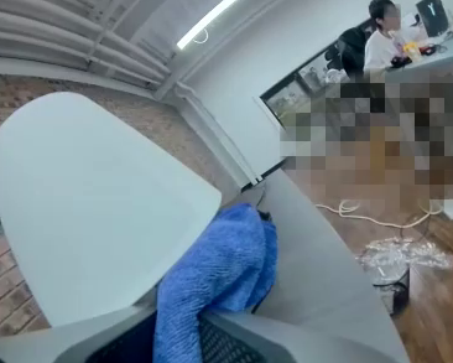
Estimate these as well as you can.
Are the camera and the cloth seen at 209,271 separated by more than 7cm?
Yes
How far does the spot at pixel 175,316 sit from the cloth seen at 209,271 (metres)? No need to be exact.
0.03m
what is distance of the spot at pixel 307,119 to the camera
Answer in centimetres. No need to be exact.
383cm
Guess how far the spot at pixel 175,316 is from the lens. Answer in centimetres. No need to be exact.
8cm
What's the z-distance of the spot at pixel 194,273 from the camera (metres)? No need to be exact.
0.09m
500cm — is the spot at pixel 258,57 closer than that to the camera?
Yes
